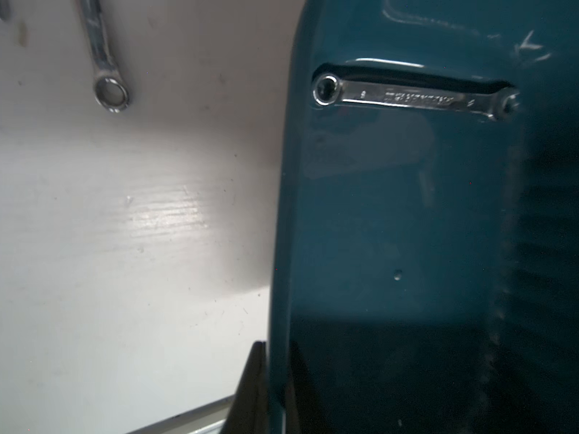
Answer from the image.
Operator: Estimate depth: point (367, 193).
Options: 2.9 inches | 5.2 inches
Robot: 5.2 inches
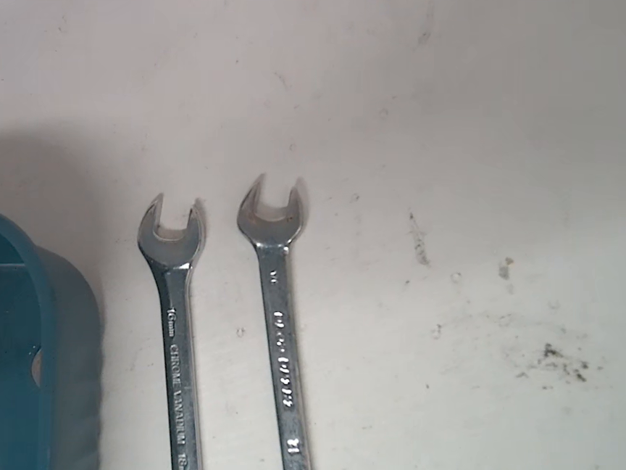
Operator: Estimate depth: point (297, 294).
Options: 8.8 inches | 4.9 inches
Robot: 8.8 inches
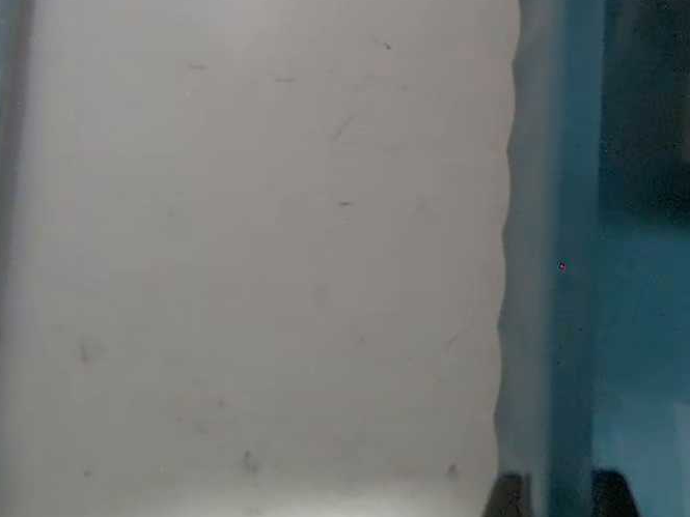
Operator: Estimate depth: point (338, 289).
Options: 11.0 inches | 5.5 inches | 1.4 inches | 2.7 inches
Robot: 5.5 inches
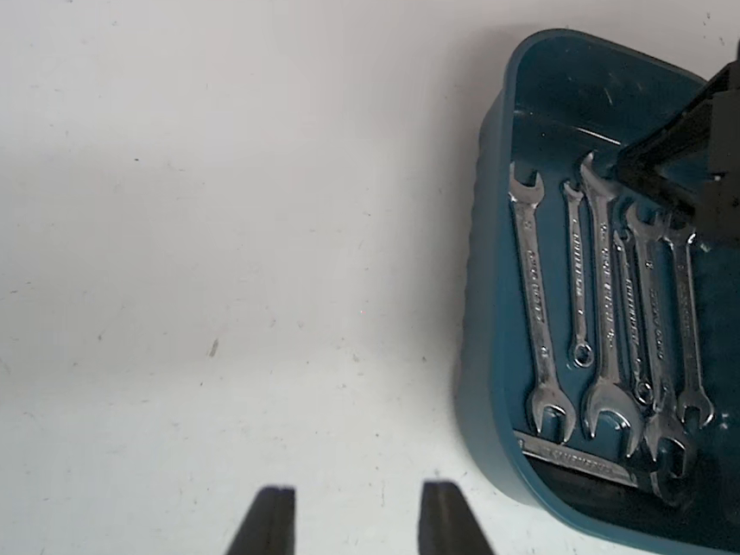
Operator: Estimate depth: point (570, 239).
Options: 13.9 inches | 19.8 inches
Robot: 13.9 inches
